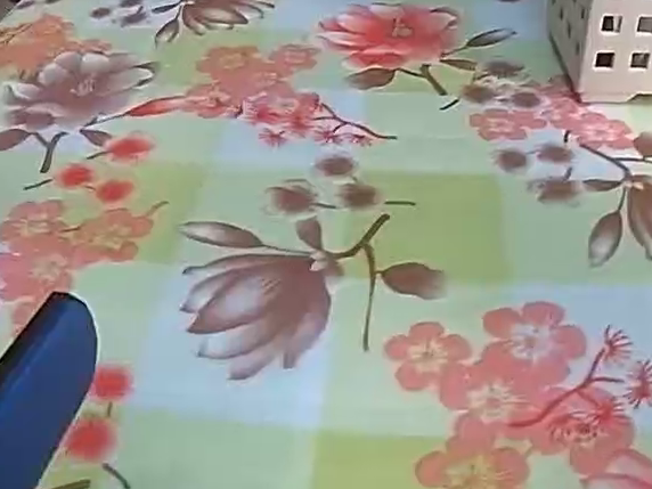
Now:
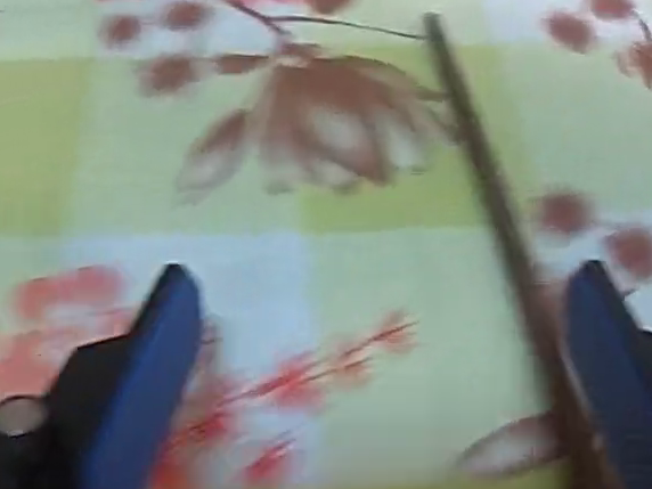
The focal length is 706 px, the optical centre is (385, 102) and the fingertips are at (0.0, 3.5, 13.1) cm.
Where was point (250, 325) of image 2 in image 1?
[648, 333]
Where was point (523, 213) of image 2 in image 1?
out of view
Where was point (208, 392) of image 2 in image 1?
[632, 373]
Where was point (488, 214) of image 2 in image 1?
out of view
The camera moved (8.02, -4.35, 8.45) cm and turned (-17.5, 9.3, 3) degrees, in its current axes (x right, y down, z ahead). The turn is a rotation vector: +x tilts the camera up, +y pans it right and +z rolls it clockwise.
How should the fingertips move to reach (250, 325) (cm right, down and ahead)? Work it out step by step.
Same point in image 1: (648, 333)
Lens distortion: too large to triangulate
Estimated depth ≈ 14.2 cm
Right of the camera ≈ -2.9 cm
Down from the camera ≈ 4.7 cm
Offset = (right, down, depth) - fingertips = (-2.9, 4.7, 14.2) - (0.0, 3.5, 13.1) = (-2.9, 1.2, 1.1) cm
Is that point where the fingertips would close? maybe
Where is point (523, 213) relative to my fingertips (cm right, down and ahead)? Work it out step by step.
Same point in image 1: out of view, so can't triangulate
Estimated depth ≈ 16.6 cm
Right of the camera = (x - centre x) × depth / focal length = (523 - 385) × 16.6 / 706 = 3.2 cm
Down from the camera = (y - centre y) × depth / focal length = (213 - 102) × 16.6 / 706 = 2.6 cm
Offset = (right, down, depth) - fingertips = (3.2, 2.6, 16.6) - (0.0, 3.5, 13.1) = (3.2, -0.9, 3.5) cm
Is that point where the fingertips would close? no
